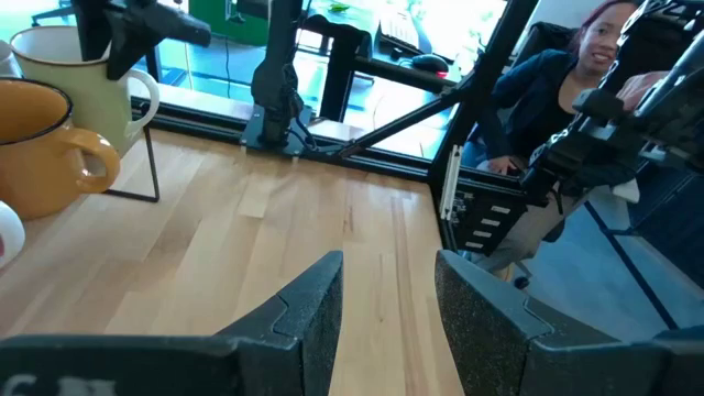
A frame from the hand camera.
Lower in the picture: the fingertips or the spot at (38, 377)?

In the picture, the spot at (38, 377) appears lower than the fingertips.

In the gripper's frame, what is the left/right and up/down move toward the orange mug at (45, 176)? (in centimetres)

Move the gripper 29.9cm to the left and 3.4cm down.

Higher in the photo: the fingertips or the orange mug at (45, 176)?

In the photo, the orange mug at (45, 176) appears higher than the fingertips.

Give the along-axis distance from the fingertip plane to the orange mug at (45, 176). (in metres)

Roughly 0.218m.

